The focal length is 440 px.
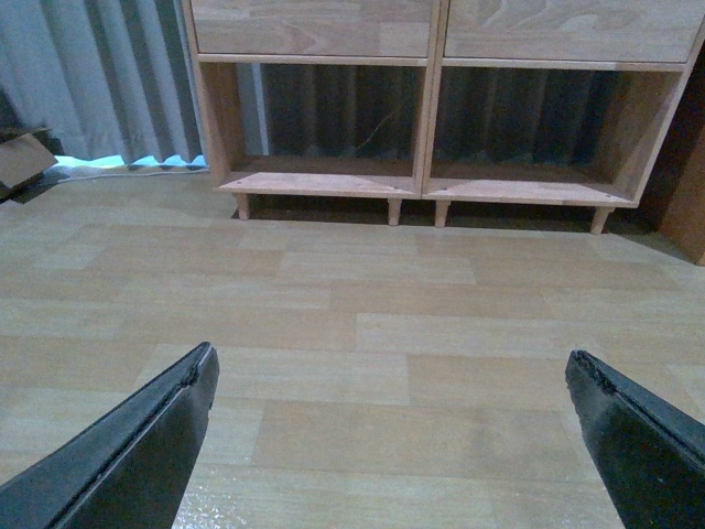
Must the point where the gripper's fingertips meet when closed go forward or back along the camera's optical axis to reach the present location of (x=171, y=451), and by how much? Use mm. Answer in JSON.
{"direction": "back", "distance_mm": 21}

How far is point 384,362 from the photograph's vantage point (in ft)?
2.71

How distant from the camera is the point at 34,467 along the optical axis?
0.06m

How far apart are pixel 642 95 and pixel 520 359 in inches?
35.73

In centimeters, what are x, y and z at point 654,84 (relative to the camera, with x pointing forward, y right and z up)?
(116.4, 81.0, 49.7)

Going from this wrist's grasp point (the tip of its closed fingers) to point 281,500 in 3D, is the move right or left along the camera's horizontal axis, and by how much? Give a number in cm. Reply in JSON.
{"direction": "left", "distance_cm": 10.6}

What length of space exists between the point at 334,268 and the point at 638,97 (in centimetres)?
99.4

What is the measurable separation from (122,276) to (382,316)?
2.056 feet

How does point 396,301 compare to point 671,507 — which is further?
point 396,301

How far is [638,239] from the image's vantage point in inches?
50.35

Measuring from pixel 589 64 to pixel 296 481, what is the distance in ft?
3.75

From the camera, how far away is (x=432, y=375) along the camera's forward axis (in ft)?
2.63

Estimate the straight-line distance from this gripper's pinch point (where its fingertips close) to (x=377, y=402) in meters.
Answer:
0.67

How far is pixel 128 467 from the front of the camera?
0.07 m

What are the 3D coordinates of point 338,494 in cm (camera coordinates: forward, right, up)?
(60.9, -1.9, -31.1)

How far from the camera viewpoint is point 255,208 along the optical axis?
1.39 meters

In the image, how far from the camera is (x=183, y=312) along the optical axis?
93.2cm

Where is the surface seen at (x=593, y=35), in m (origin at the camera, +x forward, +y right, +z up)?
(1.041, 0.576, 0.561)

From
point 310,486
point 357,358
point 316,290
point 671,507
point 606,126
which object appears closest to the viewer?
point 671,507

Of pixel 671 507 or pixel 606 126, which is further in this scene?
pixel 606 126

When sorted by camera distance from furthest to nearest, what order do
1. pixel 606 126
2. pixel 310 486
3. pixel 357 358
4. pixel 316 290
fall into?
pixel 606 126, pixel 316 290, pixel 357 358, pixel 310 486

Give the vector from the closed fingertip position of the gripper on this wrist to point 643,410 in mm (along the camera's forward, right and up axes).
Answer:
(-23, 44, -4)

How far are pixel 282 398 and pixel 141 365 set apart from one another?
27.7 cm

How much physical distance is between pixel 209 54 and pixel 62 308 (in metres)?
0.70

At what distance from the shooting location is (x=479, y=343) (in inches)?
34.39

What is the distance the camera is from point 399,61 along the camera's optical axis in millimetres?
1095

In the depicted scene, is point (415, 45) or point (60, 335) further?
point (415, 45)
